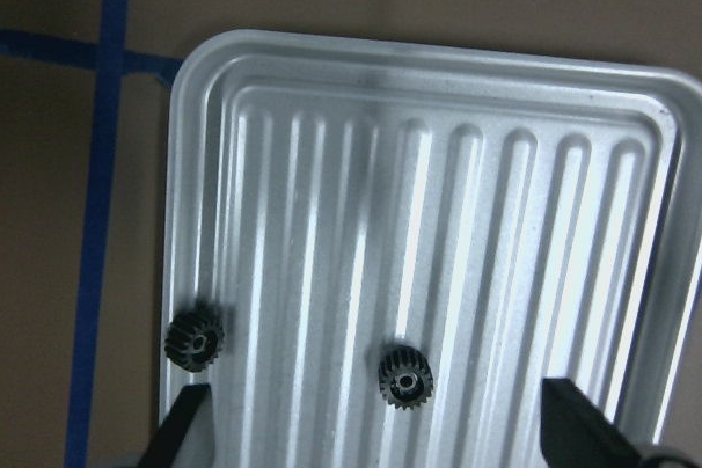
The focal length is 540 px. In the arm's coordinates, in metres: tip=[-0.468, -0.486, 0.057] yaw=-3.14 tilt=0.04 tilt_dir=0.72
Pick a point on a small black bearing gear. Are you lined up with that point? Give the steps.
Small black bearing gear: at (404, 373)
Going straight down, the gripper lands at: (367, 317)
Error right in the image ~ 0.015 m
Error up in the image ~ -0.021 m
Image right, in the arm's axes = (cos(yaw), sin(yaw)) = (cos(-3.14), sin(-3.14)) = (-1.000, -0.002)
Image up, in the arm's axes = (-sin(yaw), cos(yaw)) = (0.002, -1.000)
Move = error right * image right + error up * image up = 0.015 * (-1.000, -0.002) + (-0.021) * (0.002, -1.000) = (-0.015, 0.021) m
Target = tip + move = (-0.468, -0.486) + (-0.015, 0.021) = (-0.483, -0.465) m
Length of the move = sqrt((-0.015)**2 + 0.021**2) = 0.026 m
Lined up (within 0.02 m)? 0.026 >= 0.02, so no
